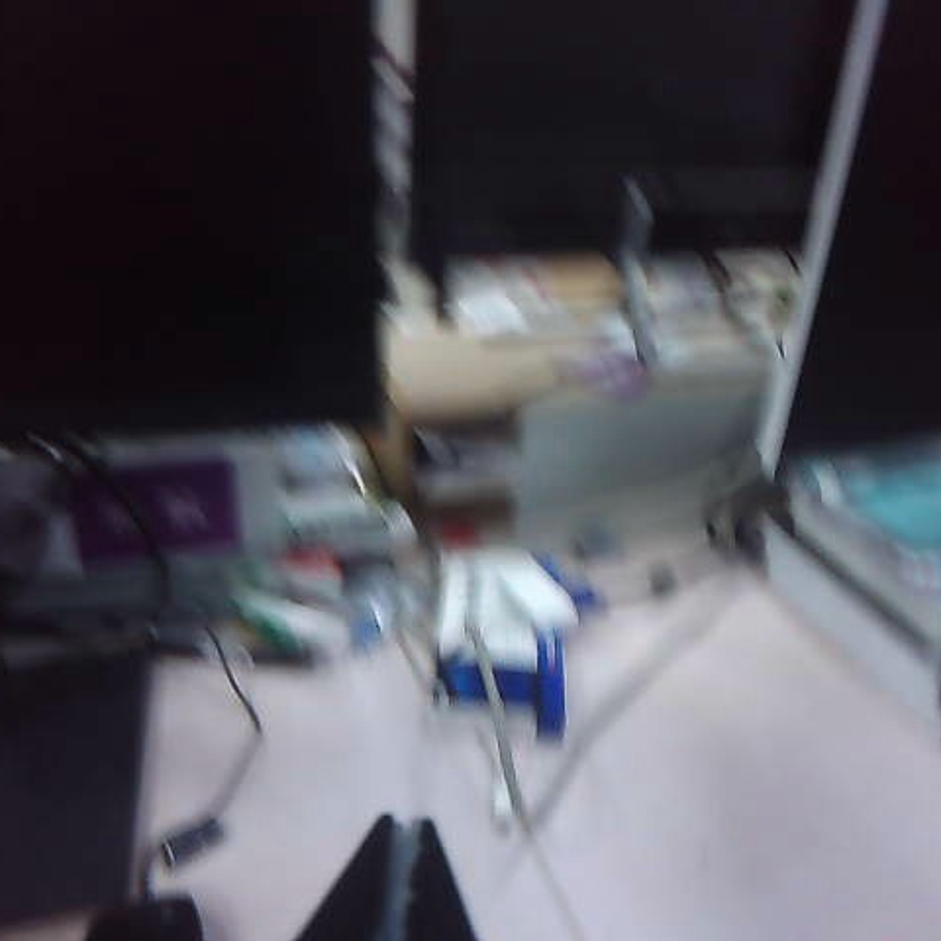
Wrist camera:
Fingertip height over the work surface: 0.395 m
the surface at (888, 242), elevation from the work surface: 0.341 m
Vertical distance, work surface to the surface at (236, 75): 0.427 m
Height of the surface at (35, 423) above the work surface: 0.272 m
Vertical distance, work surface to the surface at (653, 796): 0.000 m
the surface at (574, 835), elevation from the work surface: 0.000 m
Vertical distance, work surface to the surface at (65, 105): 0.413 m
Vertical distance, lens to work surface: 0.475 m
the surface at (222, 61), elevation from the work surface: 0.432 m
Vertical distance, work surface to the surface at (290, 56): 0.435 m
